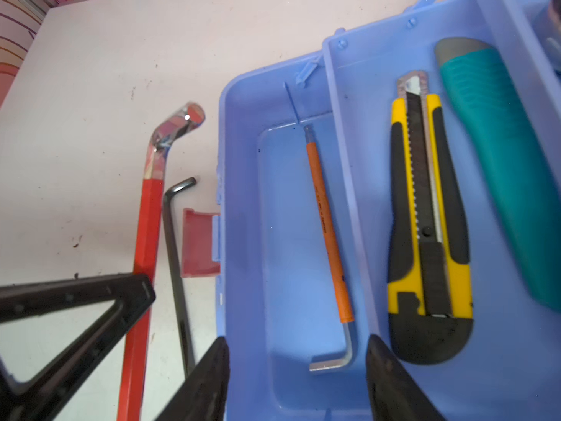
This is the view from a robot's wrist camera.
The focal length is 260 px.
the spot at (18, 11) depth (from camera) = 0.527 m
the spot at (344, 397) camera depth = 0.200 m
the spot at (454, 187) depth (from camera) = 0.133 m
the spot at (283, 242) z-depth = 0.249 m
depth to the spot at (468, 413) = 0.118 m
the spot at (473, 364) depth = 0.121 m
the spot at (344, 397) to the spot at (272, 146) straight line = 0.224 m
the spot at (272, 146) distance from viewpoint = 0.281 m
